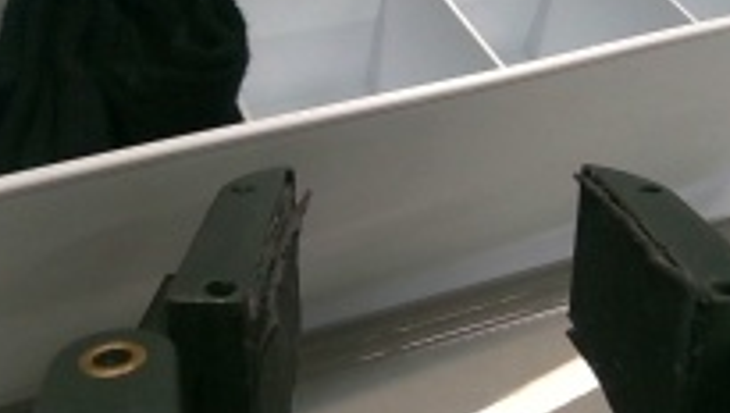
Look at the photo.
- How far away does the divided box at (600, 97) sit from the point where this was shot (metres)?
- 0.163 m
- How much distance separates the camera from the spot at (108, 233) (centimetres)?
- 12.8 cm
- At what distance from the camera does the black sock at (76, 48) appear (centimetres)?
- 14.7 cm
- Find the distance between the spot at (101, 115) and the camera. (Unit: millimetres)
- 139 mm
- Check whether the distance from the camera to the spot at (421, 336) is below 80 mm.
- No
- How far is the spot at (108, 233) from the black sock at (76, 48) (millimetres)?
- 41 mm
